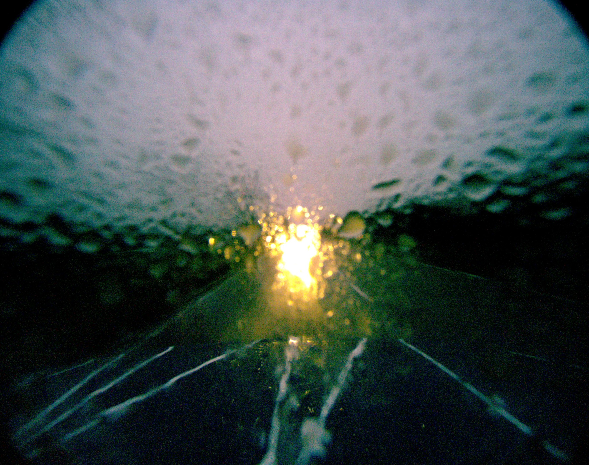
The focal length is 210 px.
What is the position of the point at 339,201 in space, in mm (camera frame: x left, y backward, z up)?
(-564, -2686, 437)

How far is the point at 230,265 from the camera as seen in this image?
11.0 m

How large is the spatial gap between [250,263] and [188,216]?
625cm

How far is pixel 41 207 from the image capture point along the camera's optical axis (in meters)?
6.10

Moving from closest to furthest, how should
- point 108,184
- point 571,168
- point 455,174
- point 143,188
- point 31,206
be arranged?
point 31,206 → point 108,184 → point 571,168 → point 143,188 → point 455,174

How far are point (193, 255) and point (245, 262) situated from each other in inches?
144

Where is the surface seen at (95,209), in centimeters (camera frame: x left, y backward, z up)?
(694, -717, 87)

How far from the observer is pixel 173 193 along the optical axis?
15157mm

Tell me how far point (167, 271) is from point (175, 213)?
5866 millimetres

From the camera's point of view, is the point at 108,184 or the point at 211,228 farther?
the point at 211,228

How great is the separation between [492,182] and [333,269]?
15.6m

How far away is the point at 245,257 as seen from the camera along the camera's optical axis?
14.1 meters

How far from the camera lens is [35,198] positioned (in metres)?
6.21

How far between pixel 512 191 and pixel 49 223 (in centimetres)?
1895

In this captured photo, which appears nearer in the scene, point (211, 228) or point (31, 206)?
point (31, 206)

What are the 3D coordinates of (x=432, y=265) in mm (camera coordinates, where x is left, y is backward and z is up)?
(-6008, -9078, -1359)

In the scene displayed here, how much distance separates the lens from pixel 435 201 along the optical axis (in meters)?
16.5

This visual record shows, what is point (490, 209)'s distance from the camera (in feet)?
36.0

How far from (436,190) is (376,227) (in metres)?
10.9

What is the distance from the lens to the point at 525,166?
10.3 m

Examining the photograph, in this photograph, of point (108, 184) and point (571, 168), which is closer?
point (108, 184)

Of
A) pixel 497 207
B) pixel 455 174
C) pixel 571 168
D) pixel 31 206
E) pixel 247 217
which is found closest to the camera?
pixel 31 206

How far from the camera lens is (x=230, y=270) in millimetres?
9719
